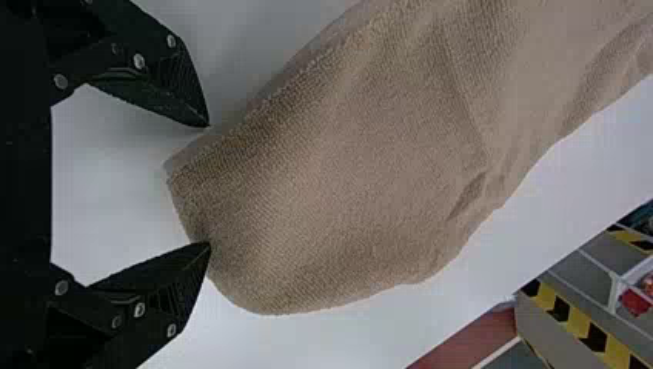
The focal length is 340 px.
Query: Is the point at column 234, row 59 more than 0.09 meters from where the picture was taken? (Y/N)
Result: Y.
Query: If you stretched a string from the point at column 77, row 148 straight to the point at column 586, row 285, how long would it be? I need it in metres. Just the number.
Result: 2.3
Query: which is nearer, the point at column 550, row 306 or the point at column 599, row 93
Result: point at column 599, row 93
